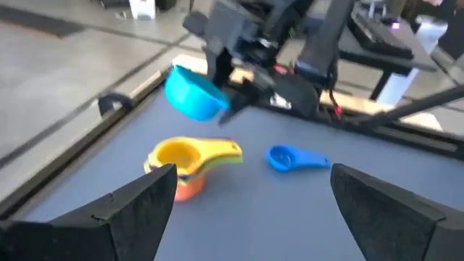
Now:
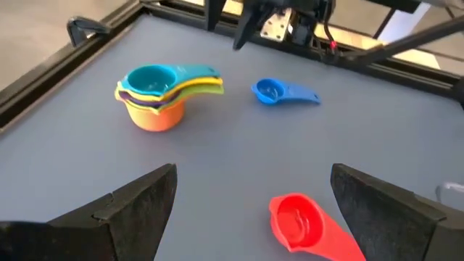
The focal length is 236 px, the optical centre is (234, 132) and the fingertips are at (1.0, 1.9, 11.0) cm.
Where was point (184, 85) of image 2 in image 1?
[209, 159]
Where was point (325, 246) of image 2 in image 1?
out of view
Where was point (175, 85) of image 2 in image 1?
[201, 160]
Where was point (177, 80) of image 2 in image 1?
[202, 155]
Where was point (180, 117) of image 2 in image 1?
[201, 187]
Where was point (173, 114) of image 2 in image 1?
[196, 185]
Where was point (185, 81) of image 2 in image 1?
[210, 156]
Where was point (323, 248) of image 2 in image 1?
out of view
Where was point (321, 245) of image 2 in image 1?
out of view
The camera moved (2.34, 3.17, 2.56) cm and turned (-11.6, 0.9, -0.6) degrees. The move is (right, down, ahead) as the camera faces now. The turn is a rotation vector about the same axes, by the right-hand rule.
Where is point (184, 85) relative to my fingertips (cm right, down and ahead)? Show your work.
In image 1: (209, 159)
Lens distortion: small
Corrected for the turn = (209, 159) rotated by (11.6, -0.9, 0.6) degrees = (205, 111)
Shift in y = 111 - 85 = 26 px
Pixels from centre = 111 - 132 = -21 px
Depth = (focal length · move down - pixels from centre · move ahead) / shift = (236 · 3.17 - (-21) · 2.56) / 26 = (748.12 - (-53.76)) / 26 = 801.88 / 26 = 30.8 cm
Right of the camera = (x - centre x) · depth / focal length = (184 - 234) · 30.8 / 236 = -6.5 cm
Down from the camera = (y - centre y) · depth / focal length = (85 - 132) · 30.8 / 236 = -6.1 cm
Offset = (right, down, depth) - fingertips = (-6.5, -6.1, 30.8) - (1.0, 1.9, 11.0) = (-7.5, -8.0, 19.8) cm
Is that point where the fingertips would close? no
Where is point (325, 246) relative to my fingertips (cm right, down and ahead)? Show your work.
In image 1: out of view, so can't triangulate
Estimated depth ≈ 24.1 cm
Right of the camera = (x - centre x) · depth / focal length = (325 - 234) · 24.1 / 236 = 9.3 cm
Down from the camera = (y - centre y) · depth / focal length = (246 - 132) · 24.1 / 236 = 11.6 cm
Offset = (right, down, depth) - fingertips = (9.3, 11.6, 24.1) - (1.0, 1.9, 11.0) = (8.3, 9.7, 13.1) cm
Is that point where the fingertips would close? no
